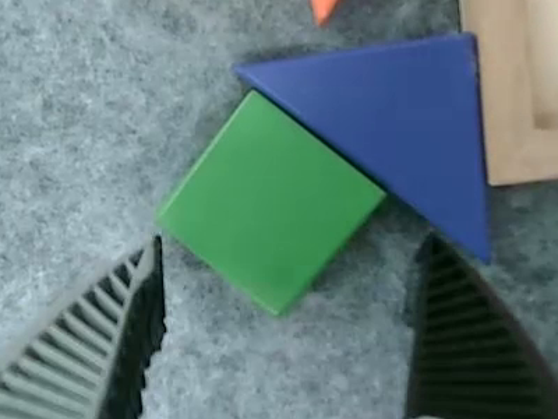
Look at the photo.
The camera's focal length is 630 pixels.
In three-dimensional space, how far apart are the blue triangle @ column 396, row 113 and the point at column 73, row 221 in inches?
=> roughly 3.0 inches
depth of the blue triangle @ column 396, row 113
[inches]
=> roughly 5.1 inches
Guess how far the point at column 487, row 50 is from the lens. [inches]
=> roughly 5.1 inches
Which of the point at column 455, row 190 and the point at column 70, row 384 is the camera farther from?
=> the point at column 455, row 190
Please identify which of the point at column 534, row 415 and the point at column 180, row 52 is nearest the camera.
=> the point at column 534, row 415
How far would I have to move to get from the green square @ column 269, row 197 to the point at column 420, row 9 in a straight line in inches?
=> roughly 2.0 inches
